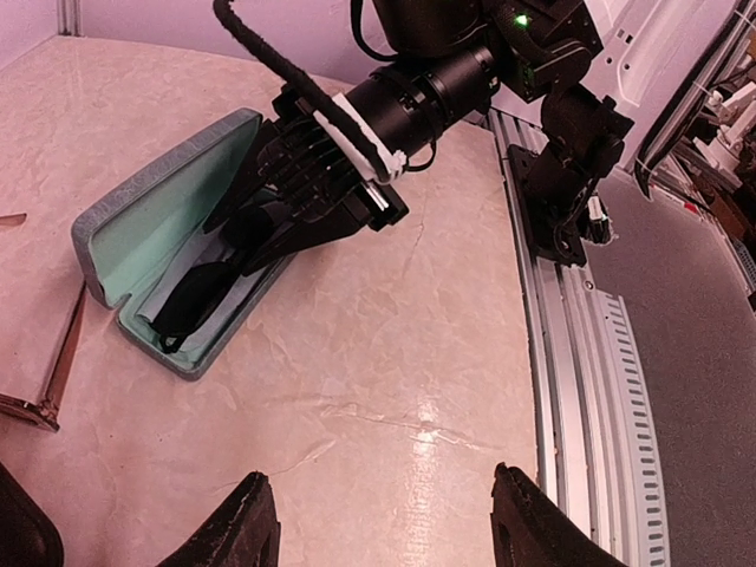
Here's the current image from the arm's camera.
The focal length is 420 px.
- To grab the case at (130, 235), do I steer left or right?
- Left
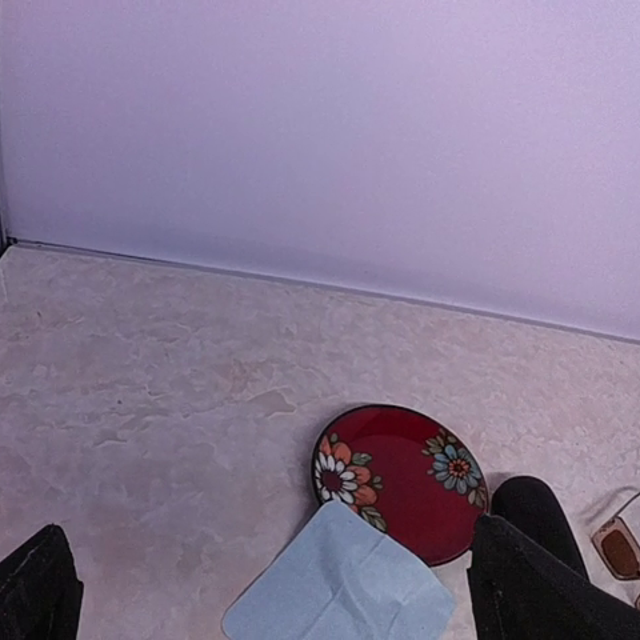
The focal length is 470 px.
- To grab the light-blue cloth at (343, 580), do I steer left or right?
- Right
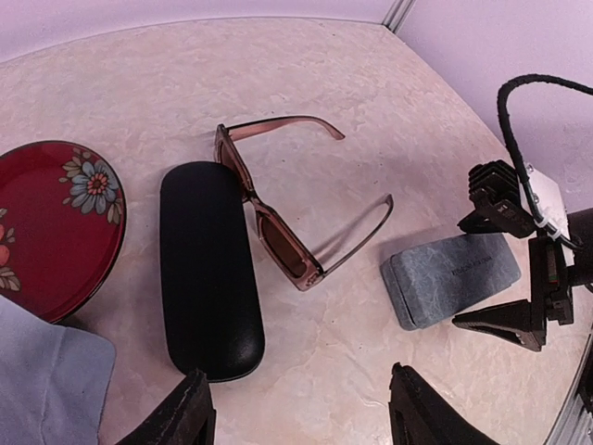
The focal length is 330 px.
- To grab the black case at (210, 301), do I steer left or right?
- Left
